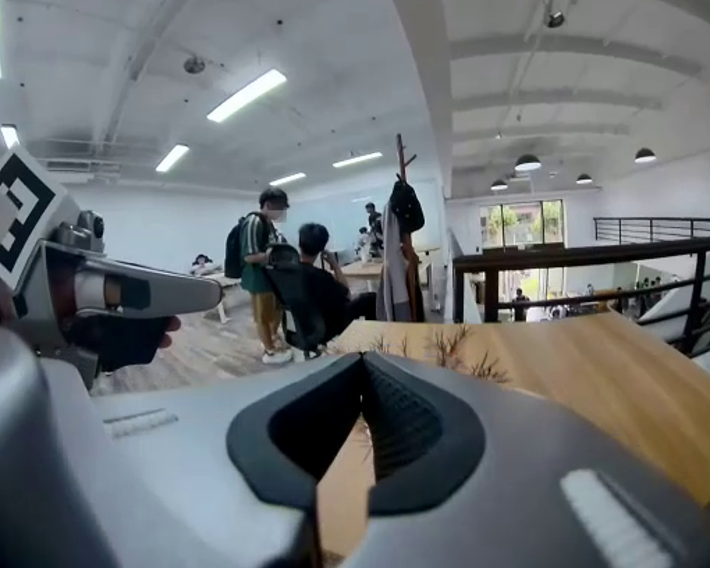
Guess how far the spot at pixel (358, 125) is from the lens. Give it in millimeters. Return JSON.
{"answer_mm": 3825}
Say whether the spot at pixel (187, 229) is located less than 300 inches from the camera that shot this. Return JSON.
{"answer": true}
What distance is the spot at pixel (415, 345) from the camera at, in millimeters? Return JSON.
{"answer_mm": 719}
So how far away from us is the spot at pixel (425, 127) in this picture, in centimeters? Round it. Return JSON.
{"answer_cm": 387}
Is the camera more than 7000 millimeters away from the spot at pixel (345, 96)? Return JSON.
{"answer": false}
